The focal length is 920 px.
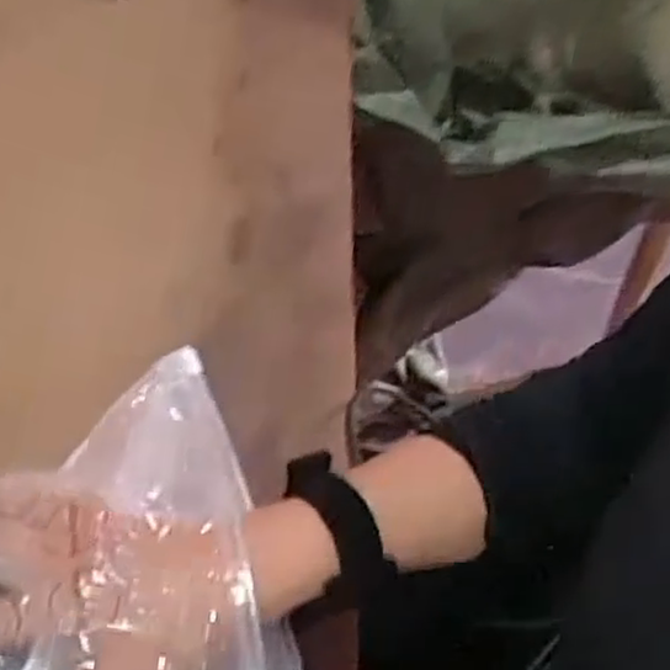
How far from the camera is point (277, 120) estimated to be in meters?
0.677

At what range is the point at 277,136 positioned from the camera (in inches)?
26.46

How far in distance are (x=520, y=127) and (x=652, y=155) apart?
0.109 m

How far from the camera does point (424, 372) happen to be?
1212 mm

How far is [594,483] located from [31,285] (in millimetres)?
381

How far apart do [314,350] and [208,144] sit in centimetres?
18.3

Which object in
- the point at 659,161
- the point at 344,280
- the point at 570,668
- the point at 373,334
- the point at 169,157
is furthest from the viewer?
the point at 373,334

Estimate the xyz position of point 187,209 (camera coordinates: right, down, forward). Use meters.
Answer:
(-0.100, -0.083, 0.634)

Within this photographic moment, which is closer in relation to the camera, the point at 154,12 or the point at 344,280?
the point at 344,280

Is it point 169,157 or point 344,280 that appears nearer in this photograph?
point 344,280

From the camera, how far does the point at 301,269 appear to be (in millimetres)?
598

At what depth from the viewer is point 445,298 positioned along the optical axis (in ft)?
3.565

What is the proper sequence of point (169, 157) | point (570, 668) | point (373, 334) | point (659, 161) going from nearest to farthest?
point (570, 668) < point (169, 157) < point (659, 161) < point (373, 334)

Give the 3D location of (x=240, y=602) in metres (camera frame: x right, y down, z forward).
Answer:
(-0.039, 0.111, 0.371)

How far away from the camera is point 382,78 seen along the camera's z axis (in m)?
0.786

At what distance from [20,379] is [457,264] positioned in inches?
22.08

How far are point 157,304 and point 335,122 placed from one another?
191 millimetres

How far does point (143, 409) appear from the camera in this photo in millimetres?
428

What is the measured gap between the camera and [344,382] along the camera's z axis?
1.821 feet

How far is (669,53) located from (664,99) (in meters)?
0.044

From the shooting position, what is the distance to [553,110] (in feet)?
2.661

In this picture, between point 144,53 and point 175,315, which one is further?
point 144,53

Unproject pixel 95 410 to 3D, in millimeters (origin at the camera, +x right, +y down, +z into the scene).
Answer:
(-159, 51, 606)
